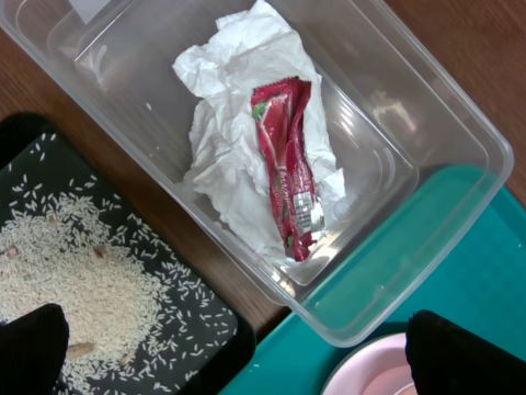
Lining the jaws up with the red sauce packet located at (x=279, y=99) requires a translation of 3.1 centimeters right and 2.0 centimeters up.
In this camera frame, the fingers aim at the pink plate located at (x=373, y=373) once they move down.
The lateral move that lines the hand up with the pink plate is 12.6 centimeters right.
Measured from the camera, the pink plate is 33.3 centimeters away.
